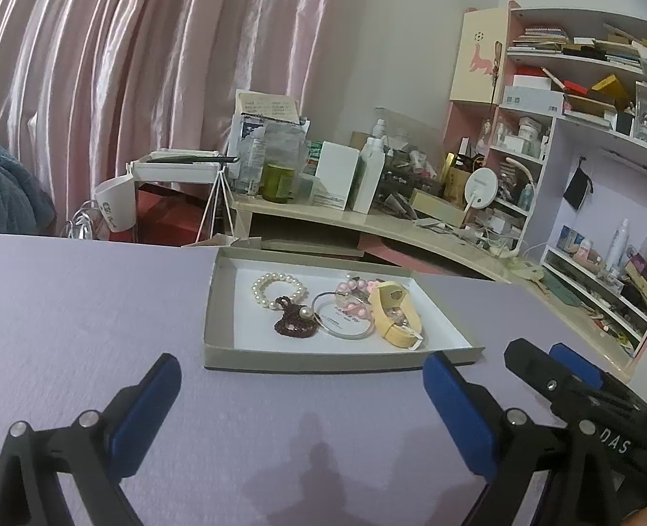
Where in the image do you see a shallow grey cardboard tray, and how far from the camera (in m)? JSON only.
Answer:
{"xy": [257, 363], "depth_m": 0.220}

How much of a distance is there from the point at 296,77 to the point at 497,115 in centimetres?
79.6

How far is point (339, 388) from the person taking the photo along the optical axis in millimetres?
233

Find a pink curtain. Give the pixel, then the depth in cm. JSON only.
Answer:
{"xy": [137, 82], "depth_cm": 68.9}

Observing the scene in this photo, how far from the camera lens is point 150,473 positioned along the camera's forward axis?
0.120 m

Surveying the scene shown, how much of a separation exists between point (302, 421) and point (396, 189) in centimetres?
101.4

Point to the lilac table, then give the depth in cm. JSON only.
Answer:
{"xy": [65, 327], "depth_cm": 19.2}

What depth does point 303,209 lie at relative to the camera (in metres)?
0.767

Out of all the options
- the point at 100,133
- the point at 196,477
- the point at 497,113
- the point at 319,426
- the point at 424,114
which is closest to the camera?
the point at 196,477

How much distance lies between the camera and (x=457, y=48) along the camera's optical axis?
104.4 centimetres

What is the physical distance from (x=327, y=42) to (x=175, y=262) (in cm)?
93.4

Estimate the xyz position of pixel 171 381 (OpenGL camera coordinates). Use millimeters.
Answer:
(-53, -42, -88)

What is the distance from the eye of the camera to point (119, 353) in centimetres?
19.5

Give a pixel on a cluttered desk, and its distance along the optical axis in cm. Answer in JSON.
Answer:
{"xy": [353, 216], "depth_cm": 83.5}

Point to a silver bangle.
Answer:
(343, 319)

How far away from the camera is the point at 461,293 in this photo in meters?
0.488

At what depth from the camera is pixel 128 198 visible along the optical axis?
51.6 centimetres

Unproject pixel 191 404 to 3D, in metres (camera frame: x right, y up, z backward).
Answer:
(-0.094, -0.102, -0.179)

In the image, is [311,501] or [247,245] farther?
[247,245]

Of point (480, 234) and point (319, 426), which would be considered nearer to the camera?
point (319, 426)

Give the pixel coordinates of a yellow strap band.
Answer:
(396, 317)

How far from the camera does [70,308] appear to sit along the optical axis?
0.705 feet
